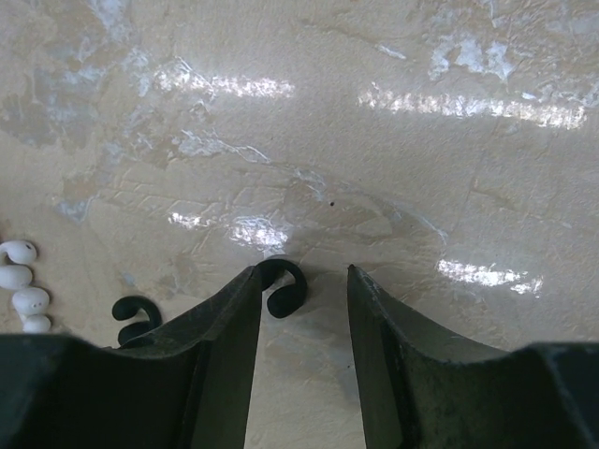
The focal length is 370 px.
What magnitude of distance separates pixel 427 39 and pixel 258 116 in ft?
0.241

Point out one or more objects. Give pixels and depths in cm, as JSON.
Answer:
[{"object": "black hook-shaped earbud", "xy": [151, 310], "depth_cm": 18.9}]

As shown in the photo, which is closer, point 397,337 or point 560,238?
point 397,337

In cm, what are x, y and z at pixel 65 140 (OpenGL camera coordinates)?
(-12.3, 4.6, -18.6)

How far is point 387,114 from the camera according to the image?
5.78 inches

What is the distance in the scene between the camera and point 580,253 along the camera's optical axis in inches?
5.50

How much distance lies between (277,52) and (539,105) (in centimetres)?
10.3

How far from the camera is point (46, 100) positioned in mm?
184

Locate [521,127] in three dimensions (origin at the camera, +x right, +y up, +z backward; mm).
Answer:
(80, 38, -136)

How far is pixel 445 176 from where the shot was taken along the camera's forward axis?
146 mm

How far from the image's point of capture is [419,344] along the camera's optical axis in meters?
0.071

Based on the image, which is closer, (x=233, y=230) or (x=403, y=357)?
(x=403, y=357)

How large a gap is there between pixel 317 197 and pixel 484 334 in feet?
0.299

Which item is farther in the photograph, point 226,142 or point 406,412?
point 226,142

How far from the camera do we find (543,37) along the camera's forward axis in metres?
0.129

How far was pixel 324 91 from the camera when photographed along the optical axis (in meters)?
0.151

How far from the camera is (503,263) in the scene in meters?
0.147

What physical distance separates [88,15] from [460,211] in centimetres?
19.0
